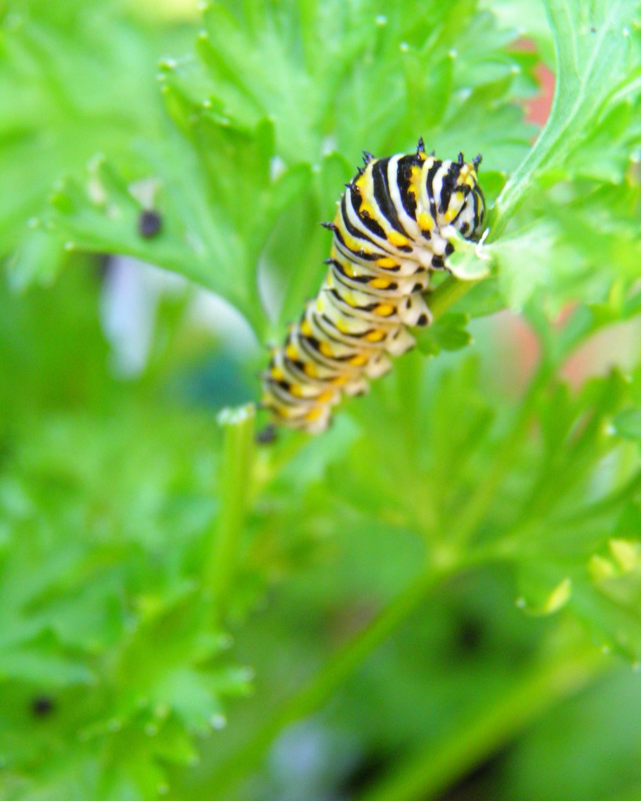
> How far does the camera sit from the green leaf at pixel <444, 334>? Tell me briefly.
Around 0.109 m.
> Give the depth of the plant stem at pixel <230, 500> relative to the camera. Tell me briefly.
0.127 m or so.
